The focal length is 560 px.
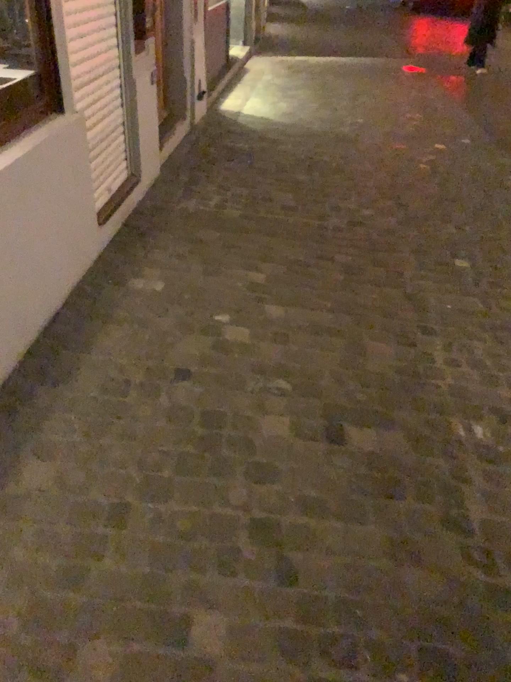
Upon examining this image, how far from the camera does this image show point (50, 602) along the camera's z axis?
129 centimetres

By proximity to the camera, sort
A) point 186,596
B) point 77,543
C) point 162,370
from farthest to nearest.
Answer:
point 162,370 → point 77,543 → point 186,596

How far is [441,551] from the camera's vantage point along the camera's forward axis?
1.52m

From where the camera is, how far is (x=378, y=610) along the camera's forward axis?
1355 mm

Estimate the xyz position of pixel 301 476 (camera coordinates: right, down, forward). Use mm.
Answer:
(140, 432, 1691)

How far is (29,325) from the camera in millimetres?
2102

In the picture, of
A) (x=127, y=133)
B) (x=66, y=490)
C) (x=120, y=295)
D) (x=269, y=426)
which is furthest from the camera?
(x=127, y=133)

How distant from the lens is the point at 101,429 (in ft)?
5.80

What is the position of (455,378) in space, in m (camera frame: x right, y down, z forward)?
(0.79, 0.17, 2.19)

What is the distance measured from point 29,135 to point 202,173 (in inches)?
80.1

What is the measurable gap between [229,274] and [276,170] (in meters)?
1.69

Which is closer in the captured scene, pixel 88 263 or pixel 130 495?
pixel 130 495

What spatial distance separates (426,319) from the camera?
2545 millimetres

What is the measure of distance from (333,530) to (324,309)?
1202 mm

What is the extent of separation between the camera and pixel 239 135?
15.8 feet

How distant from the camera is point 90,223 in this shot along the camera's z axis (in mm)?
2605

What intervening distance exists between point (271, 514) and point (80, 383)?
82 cm

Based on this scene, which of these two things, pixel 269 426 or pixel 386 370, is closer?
pixel 269 426

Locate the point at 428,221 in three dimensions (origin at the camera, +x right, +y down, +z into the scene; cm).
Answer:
(112, -72, 360)

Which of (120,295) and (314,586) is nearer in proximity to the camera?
(314,586)

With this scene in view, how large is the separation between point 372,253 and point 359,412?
1387mm

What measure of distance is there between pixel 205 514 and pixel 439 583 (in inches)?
25.0

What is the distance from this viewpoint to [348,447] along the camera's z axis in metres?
1.82
